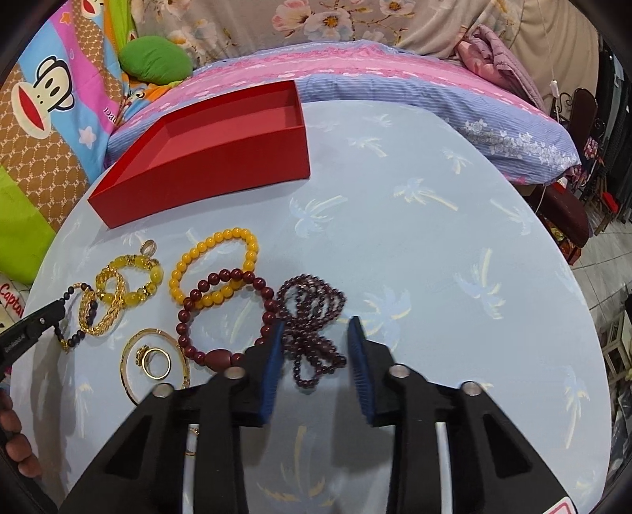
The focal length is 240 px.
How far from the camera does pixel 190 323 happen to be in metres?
0.136

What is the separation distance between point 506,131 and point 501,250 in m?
0.434

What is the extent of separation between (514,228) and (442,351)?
136 millimetres

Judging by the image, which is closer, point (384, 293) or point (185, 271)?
point (384, 293)

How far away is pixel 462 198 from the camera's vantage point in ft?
0.594

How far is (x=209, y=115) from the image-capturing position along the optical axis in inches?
12.94

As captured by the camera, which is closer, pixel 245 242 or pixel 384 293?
pixel 384 293

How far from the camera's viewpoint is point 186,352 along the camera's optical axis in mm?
120

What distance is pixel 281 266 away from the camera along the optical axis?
0.509ft

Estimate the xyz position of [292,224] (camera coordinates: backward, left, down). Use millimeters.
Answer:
(-176, 18, -30)

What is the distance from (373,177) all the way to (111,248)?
26.9cm

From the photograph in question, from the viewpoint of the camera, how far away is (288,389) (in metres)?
0.112

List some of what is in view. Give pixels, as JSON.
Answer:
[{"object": "garnet-red small-bead strand", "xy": [311, 300]}]

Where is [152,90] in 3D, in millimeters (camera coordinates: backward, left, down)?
(-528, 563, -598)

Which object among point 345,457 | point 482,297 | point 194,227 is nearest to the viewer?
point 345,457

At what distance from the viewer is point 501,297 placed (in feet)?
0.415

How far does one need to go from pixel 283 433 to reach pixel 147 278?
0.495ft

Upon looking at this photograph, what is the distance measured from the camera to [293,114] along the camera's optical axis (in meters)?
0.315
